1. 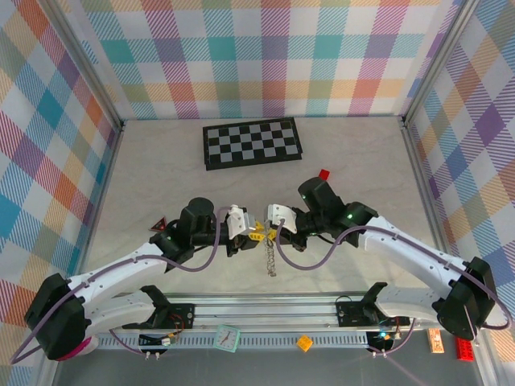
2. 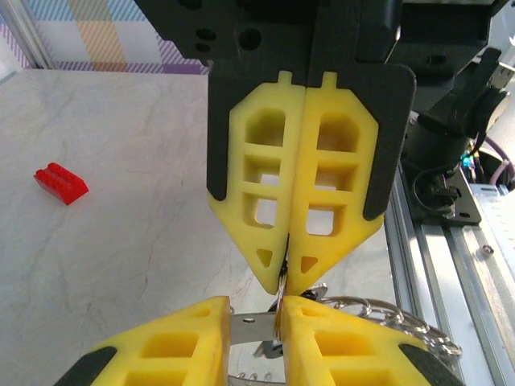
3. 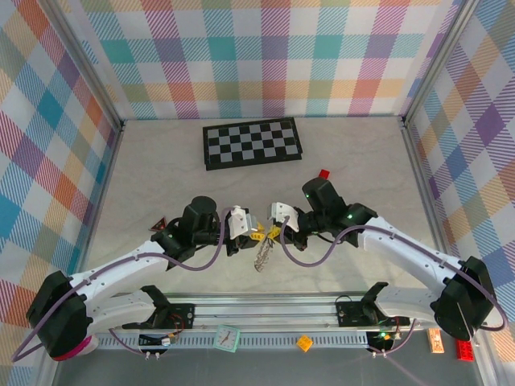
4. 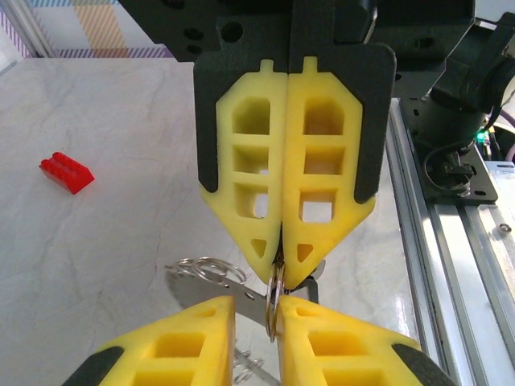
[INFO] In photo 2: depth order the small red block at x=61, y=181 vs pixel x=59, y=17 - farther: pixel x=59, y=17
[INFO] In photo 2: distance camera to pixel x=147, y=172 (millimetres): 423
